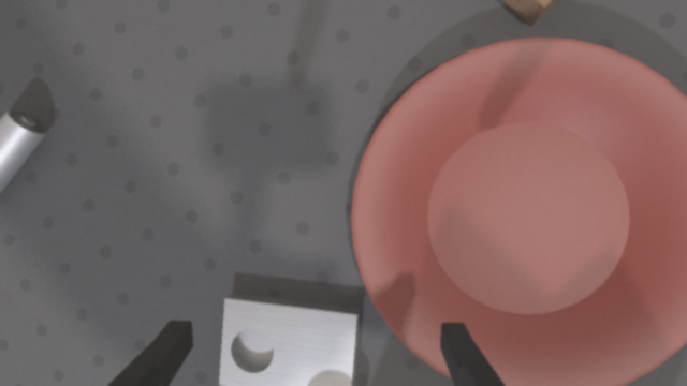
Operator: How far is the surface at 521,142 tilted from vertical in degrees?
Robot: 90°
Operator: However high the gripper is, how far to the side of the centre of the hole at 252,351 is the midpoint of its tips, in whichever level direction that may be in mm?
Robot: 60 mm
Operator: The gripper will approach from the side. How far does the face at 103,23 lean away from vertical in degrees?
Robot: 90°
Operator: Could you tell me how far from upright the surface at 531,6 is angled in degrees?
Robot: 0°
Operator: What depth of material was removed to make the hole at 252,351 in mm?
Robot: 8 mm
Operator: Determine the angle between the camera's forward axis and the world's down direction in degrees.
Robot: 10°
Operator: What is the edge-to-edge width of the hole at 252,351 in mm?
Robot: 23 mm
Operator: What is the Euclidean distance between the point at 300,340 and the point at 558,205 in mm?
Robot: 140 mm
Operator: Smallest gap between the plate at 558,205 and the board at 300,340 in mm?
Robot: 14 mm
